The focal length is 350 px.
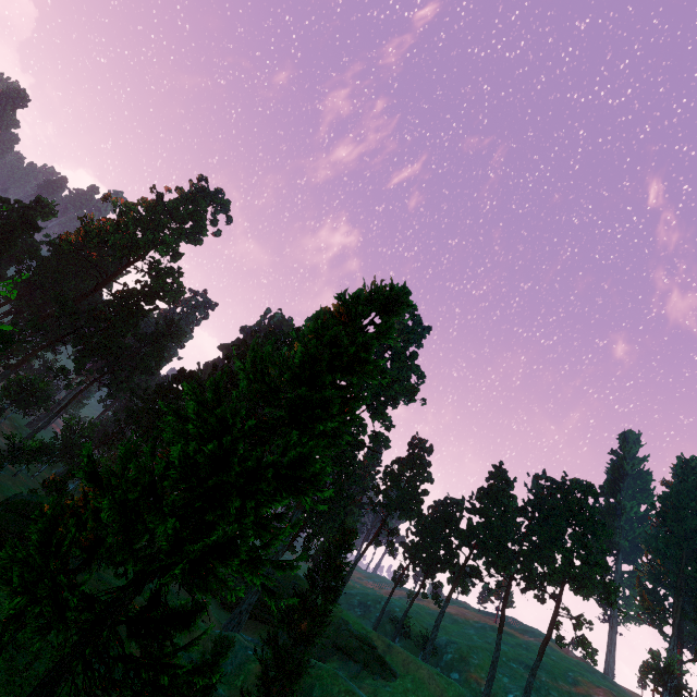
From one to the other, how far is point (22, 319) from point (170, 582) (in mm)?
84621

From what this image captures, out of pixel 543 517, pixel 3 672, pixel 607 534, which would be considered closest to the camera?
pixel 3 672

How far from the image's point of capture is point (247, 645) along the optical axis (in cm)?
3559

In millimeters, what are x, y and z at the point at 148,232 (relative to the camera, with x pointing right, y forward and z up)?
(-33062, 57656, 19189)

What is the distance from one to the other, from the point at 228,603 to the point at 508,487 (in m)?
45.3

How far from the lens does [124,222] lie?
5625cm

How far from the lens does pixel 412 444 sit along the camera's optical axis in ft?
218

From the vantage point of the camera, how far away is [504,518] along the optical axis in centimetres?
5300

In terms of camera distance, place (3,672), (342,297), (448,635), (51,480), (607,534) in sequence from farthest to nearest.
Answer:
1. (448,635)
2. (607,534)
3. (51,480)
4. (3,672)
5. (342,297)

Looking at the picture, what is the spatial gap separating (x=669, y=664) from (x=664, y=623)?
1549 centimetres

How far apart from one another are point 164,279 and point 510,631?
329ft

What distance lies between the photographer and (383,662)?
4003cm

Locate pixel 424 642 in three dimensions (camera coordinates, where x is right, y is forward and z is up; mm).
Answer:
(11911, 54844, -46189)

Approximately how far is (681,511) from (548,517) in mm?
39028

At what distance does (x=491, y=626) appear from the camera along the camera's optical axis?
73.8m

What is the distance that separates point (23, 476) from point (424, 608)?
78.3 meters

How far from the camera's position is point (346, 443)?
184 ft

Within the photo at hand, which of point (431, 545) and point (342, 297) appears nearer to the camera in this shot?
point (342, 297)

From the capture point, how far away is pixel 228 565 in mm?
9055

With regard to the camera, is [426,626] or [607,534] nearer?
[607,534]

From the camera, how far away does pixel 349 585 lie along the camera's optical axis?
258 ft

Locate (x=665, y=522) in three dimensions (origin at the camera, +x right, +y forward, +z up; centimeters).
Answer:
(6348, 6969, -3473)
